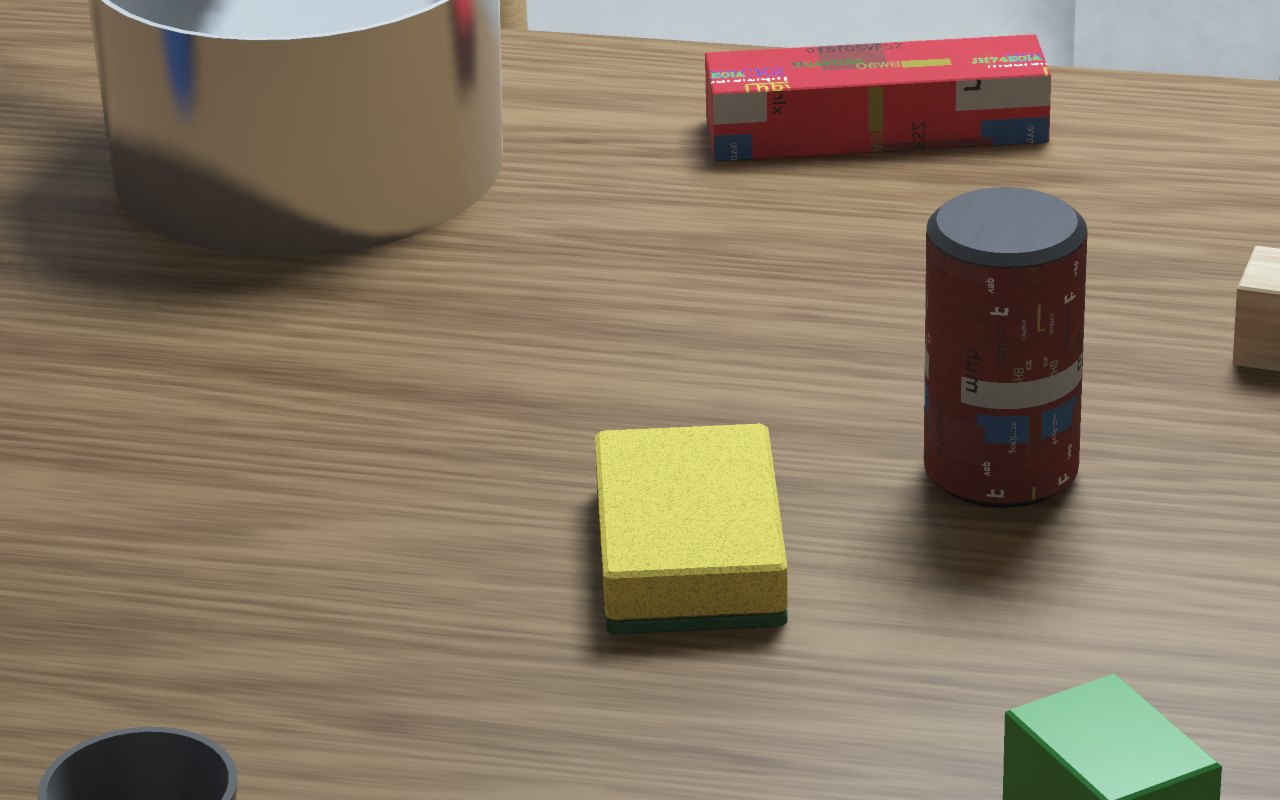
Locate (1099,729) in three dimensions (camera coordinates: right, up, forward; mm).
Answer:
(165, -118, 1377)

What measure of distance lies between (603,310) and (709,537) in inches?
9.77

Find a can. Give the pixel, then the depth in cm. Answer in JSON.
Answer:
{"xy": [1004, 346], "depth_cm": 156.9}

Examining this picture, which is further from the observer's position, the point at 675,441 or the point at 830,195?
the point at 830,195

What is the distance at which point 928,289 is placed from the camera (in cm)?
158.6

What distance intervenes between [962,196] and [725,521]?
0.172 m

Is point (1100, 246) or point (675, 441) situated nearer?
point (675, 441)

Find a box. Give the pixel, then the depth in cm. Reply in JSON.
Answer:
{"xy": [877, 97], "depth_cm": 188.4}

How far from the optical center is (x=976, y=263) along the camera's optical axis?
5.097ft

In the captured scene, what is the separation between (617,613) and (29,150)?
0.537 m

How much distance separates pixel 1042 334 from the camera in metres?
1.569

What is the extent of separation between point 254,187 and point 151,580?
28.3cm

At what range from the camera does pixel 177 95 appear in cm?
179.3

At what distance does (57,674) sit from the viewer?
5.010 ft

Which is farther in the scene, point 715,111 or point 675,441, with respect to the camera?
point 715,111

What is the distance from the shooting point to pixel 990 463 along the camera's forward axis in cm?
159.9

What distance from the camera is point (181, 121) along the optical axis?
5.904 feet

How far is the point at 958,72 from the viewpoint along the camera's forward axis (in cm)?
188.8

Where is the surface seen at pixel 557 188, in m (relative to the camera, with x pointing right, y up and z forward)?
(-0.040, 0.104, 1.876)
